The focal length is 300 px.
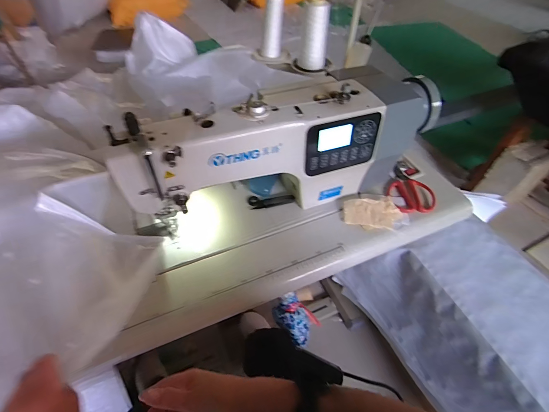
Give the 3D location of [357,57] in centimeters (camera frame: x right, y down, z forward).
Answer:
(23.0, -41.3, 83.5)

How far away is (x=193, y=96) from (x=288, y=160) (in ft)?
3.269

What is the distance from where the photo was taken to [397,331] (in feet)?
3.034

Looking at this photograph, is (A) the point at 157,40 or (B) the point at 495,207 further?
(A) the point at 157,40

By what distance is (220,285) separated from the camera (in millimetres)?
543

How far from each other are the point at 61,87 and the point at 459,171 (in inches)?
82.07

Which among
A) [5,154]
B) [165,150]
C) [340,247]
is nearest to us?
[165,150]

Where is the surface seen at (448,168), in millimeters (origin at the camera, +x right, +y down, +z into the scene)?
(1027, -222, 1779)

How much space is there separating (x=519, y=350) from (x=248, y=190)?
2.277 feet

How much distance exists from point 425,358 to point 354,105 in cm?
74.2

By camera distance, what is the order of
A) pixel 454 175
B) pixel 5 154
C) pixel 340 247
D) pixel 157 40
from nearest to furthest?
pixel 340 247
pixel 5 154
pixel 157 40
pixel 454 175

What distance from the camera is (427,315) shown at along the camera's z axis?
0.821 meters

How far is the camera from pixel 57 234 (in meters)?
0.507

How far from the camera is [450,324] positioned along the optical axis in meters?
0.761

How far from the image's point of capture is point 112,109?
4.798 feet

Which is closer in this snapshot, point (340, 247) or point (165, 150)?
point (165, 150)

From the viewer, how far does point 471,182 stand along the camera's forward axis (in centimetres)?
173.7

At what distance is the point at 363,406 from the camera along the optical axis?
1.278 feet

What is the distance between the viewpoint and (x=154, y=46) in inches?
49.73

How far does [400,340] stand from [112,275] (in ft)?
2.711

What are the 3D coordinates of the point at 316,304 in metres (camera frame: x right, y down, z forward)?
(0.175, 0.411, 1.257)

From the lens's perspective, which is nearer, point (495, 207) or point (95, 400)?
point (95, 400)

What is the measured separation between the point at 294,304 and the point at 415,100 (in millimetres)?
534
